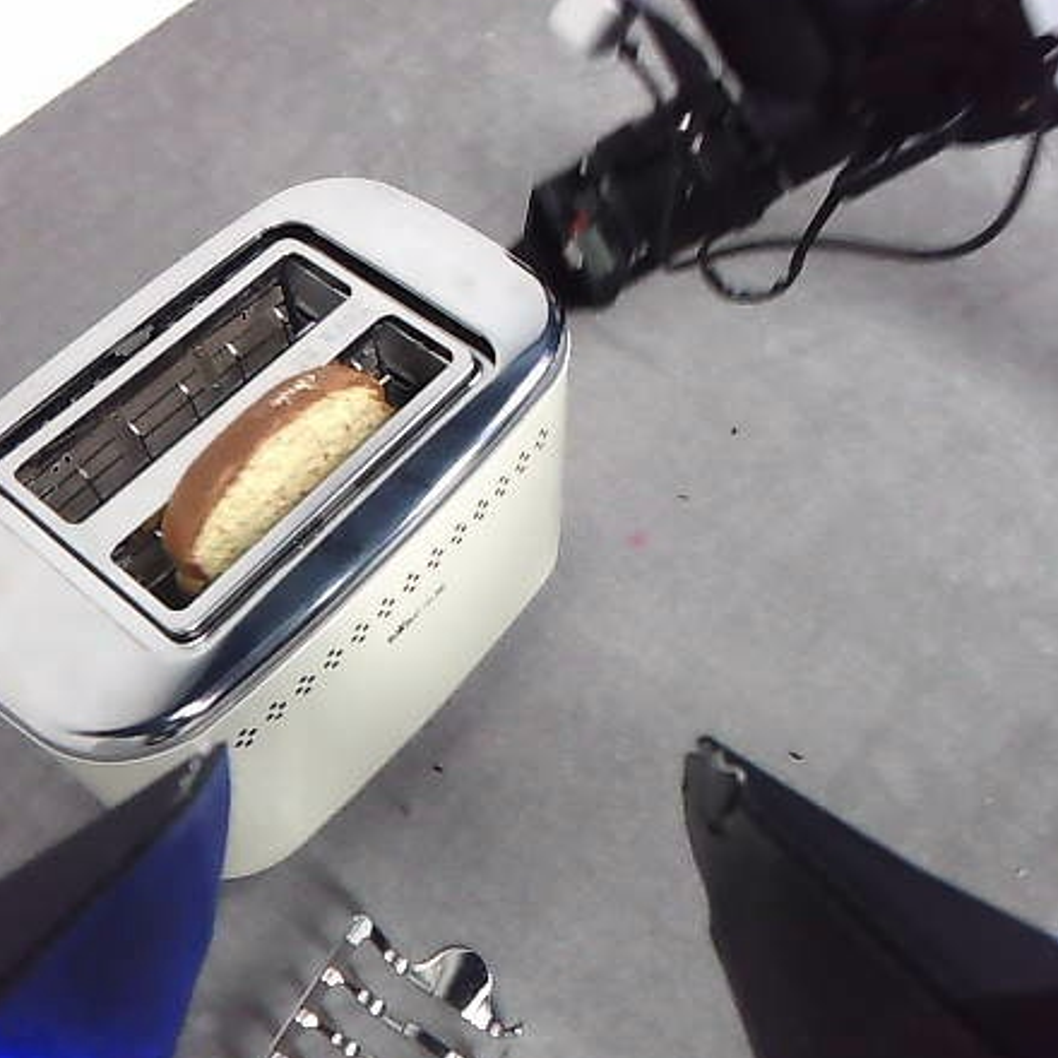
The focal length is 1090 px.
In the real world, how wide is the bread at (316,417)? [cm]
3.6 cm

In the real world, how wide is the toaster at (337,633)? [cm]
25.2 cm

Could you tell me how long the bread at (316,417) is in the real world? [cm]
9.4 cm

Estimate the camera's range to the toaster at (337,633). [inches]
14.9 in

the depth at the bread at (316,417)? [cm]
38.5 cm

